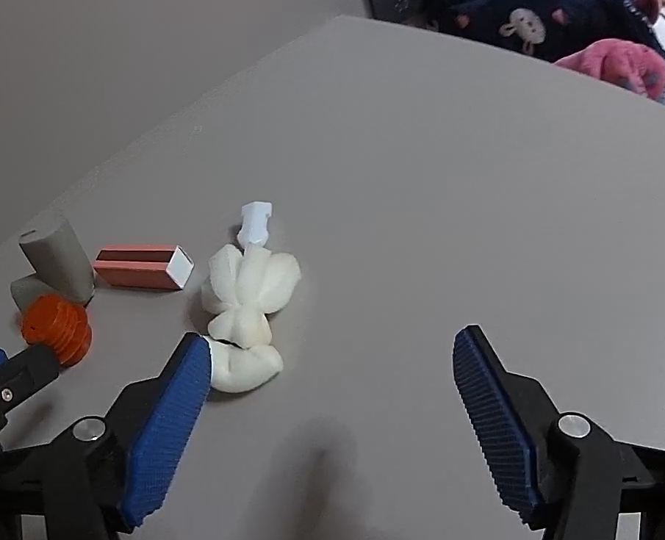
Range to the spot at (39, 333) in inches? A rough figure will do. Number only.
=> 8
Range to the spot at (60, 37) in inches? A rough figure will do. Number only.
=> 12
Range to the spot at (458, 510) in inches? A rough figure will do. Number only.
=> 6
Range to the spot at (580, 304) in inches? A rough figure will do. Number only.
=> 7
